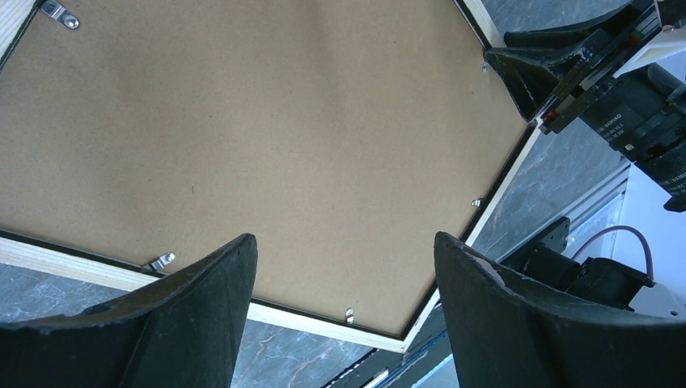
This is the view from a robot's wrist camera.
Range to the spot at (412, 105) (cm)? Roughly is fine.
Its depth is about 32 centimetres.
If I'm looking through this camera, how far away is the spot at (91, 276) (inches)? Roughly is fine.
9 inches from the camera.
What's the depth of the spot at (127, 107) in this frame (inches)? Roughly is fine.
Approximately 8 inches.
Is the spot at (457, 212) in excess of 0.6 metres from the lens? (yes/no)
no
